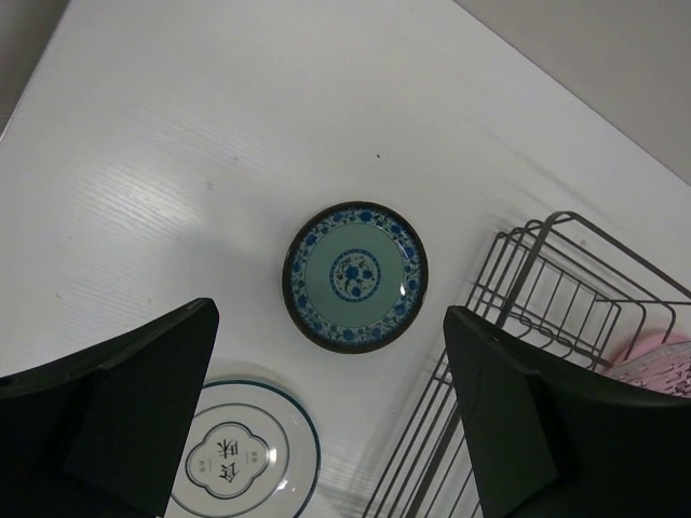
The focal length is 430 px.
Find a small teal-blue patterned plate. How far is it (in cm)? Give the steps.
Pixel: (356, 261)
Endpoints: (355, 202), (355, 352)
Span in pixels = 352 - 202 = 150 px
Actual span: about 14.9 cm
Distance = focal length * actual span / span in pixels = 430 * 14.9 / 150 = 42.7 cm
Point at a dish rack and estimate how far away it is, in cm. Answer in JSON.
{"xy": [555, 283], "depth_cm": 50.9}
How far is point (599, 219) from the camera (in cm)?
52.0
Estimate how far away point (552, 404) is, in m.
0.071
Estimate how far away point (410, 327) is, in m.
0.455
